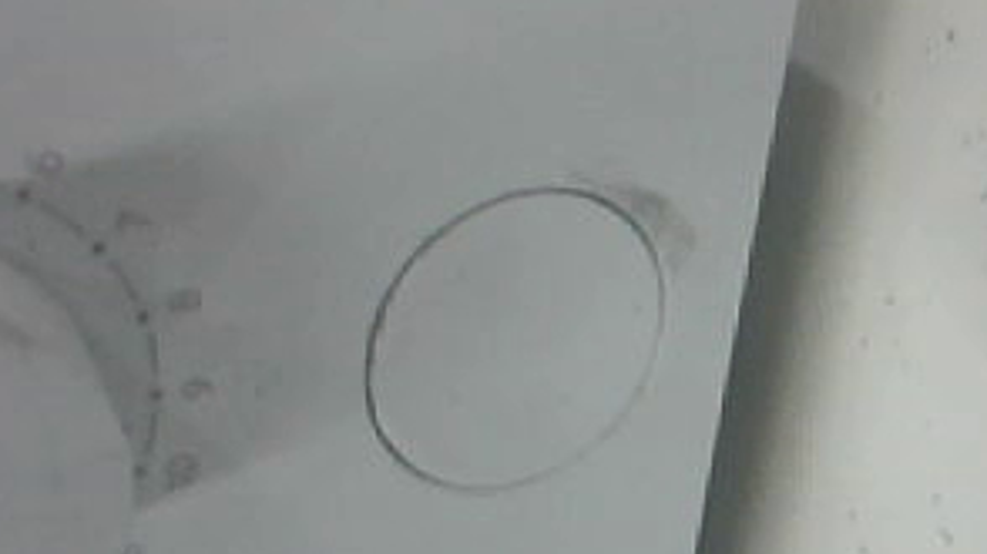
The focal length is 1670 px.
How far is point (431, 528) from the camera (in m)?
0.182
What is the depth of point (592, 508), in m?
0.192
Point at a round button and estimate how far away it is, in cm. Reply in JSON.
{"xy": [511, 334], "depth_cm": 17.5}
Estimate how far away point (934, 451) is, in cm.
18.9
